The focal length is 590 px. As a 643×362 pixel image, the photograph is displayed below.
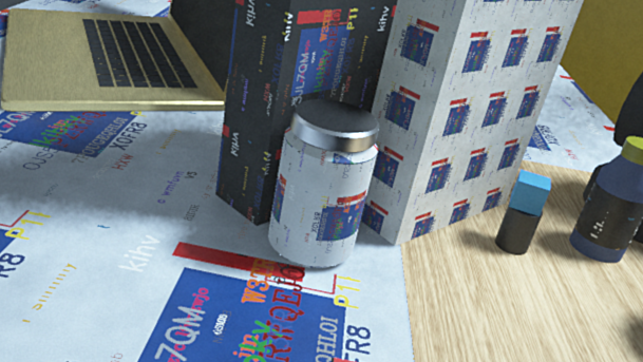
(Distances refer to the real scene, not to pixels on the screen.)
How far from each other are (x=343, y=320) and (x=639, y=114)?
358 millimetres

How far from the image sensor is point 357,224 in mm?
446

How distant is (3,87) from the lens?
60.4cm

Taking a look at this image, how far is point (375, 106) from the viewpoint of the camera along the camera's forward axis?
480mm

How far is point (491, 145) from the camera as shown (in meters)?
0.521

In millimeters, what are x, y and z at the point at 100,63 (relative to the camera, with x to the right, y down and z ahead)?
(-267, -142, 707)

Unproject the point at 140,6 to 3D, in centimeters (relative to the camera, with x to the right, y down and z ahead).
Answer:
(-31.2, -30.1, 101.0)

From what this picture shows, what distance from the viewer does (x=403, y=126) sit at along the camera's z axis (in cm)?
46.2

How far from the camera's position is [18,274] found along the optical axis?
1.261ft

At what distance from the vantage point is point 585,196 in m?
0.630

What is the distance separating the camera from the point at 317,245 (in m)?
0.433

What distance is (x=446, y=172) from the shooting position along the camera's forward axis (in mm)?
492

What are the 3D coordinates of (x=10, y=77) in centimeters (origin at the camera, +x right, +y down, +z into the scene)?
(-33.7, -11.2, 62.8)
